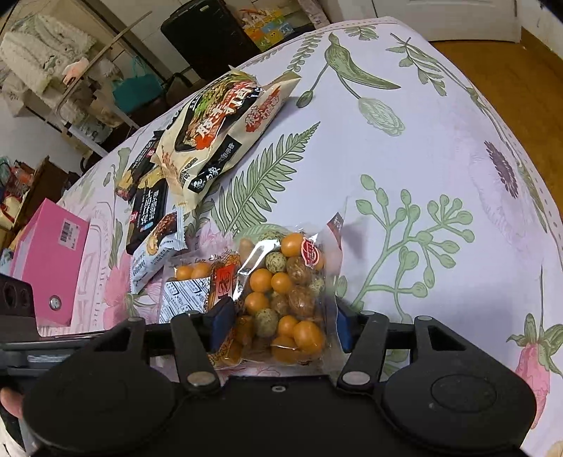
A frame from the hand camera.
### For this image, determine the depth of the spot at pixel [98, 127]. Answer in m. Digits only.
1.385

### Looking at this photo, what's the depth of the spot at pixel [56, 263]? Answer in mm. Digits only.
329

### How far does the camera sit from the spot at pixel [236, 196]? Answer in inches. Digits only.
9.3

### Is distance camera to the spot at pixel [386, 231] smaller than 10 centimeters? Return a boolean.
False

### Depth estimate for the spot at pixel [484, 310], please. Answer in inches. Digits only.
4.7

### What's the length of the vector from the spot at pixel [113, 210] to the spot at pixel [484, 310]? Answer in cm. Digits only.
47.8

